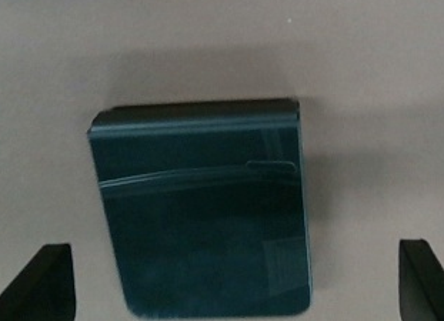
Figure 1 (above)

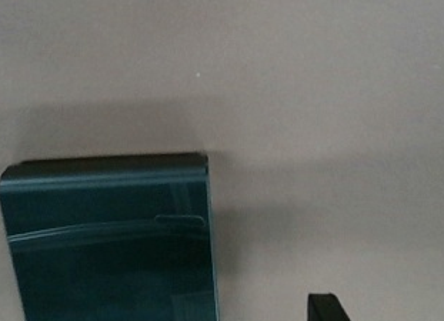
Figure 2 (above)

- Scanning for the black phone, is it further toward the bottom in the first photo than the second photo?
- no
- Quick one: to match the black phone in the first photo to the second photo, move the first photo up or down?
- down
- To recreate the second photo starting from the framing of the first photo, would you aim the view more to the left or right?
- right
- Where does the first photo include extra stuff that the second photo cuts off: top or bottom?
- bottom
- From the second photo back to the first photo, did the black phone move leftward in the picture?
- no
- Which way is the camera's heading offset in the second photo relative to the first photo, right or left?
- right
